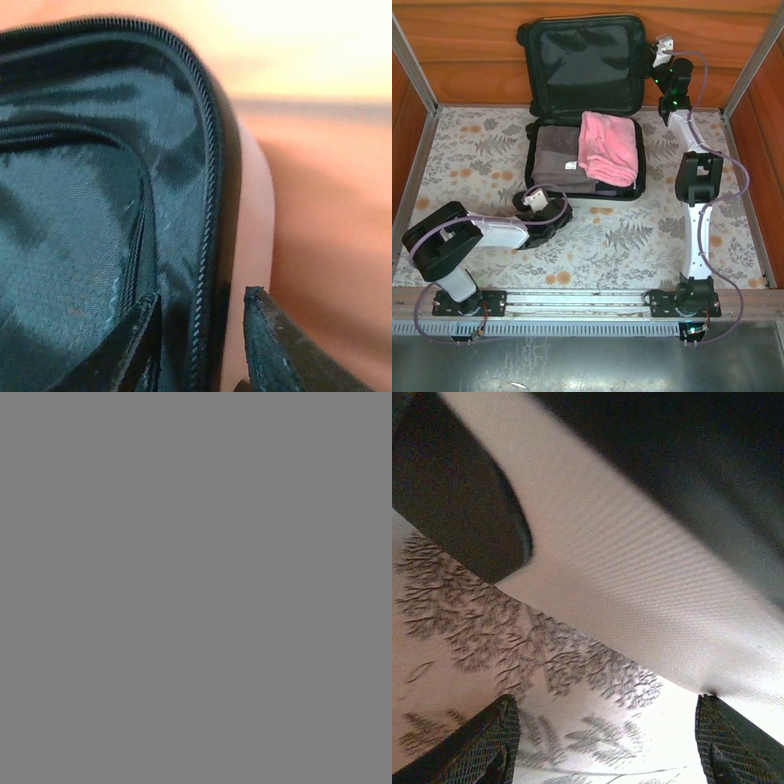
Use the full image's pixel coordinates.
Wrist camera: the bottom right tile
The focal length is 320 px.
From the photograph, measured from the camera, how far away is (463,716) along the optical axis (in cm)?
9.2

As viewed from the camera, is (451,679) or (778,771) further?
(451,679)

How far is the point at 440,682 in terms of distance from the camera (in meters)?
0.09

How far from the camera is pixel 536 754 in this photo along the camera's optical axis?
3.98 inches

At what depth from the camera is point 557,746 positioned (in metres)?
0.10

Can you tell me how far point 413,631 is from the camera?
89 mm

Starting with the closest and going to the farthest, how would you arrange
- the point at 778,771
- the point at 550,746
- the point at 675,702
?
the point at 778,771 → the point at 550,746 → the point at 675,702

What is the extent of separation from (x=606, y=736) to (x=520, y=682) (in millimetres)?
39

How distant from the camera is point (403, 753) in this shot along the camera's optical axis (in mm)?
84

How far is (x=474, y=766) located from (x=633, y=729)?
0.248 feet

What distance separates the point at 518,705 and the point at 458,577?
4.1 centimetres

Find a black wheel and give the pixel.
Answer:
[455, 498]

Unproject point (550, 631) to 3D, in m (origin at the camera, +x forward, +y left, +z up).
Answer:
(0.108, 0.013, -0.015)

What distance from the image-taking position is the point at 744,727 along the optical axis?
0.06 meters

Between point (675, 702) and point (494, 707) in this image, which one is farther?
point (675, 702)

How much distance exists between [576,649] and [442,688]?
4.3 cm

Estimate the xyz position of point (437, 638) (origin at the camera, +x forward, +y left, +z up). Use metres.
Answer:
(0.092, 0.042, -0.014)

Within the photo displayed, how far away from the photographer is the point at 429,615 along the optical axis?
0.09 m
